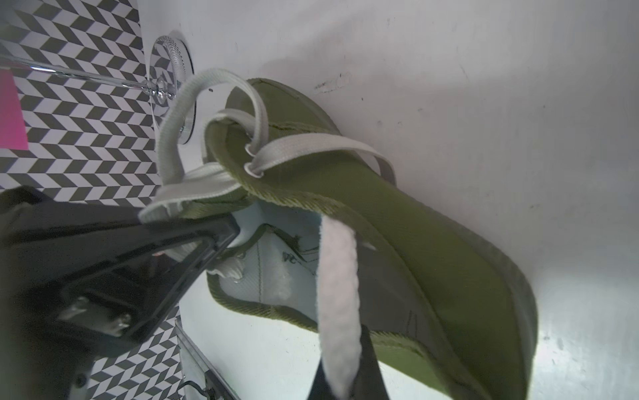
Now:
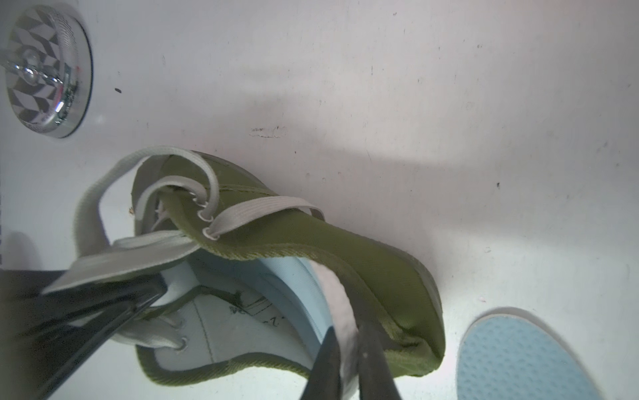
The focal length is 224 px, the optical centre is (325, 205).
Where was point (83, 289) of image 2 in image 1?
moved
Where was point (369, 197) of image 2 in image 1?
[470, 133]
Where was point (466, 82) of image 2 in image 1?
out of view
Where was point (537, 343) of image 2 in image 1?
out of view
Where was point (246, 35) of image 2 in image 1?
out of view
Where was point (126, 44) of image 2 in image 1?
[210, 45]
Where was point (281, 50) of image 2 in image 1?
out of view
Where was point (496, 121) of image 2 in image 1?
out of view
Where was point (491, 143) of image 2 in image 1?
out of view
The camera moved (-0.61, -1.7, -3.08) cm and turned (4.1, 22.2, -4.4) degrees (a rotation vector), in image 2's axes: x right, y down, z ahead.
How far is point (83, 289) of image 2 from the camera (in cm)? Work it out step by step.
Match in image 1: it moved, so can't triangulate
Estimated depth ≈ 9.9 cm
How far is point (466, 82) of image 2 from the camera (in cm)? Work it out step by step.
Match in image 1: out of view, so can't triangulate
Estimated depth ≈ 15.3 cm
